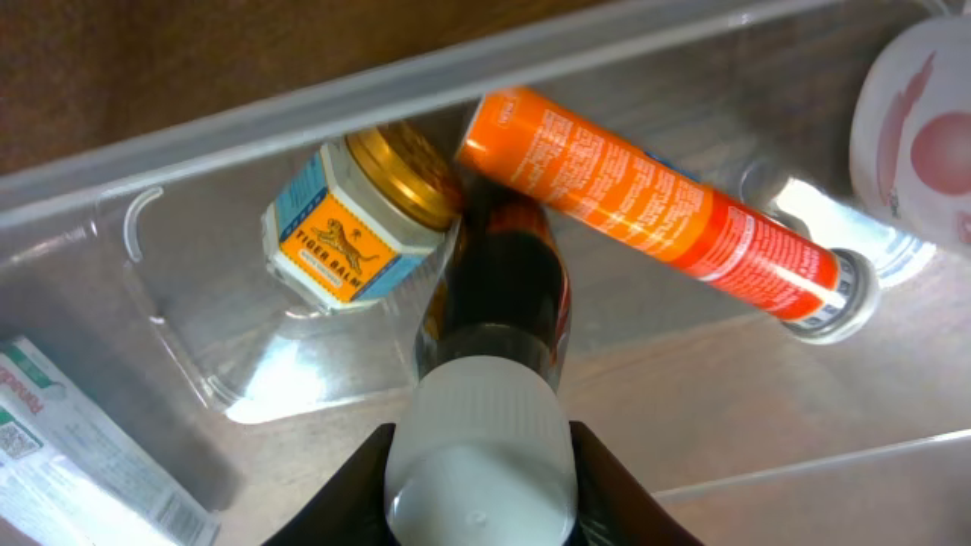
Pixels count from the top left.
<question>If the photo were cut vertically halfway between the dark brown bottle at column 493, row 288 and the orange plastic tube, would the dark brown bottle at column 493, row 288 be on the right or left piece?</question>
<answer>left</answer>
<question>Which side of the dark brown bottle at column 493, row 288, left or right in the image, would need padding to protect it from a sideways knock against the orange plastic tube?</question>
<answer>right</answer>
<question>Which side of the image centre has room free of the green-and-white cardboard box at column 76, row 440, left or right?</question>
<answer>right</answer>
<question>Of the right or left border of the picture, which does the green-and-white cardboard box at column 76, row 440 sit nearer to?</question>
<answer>left</answer>
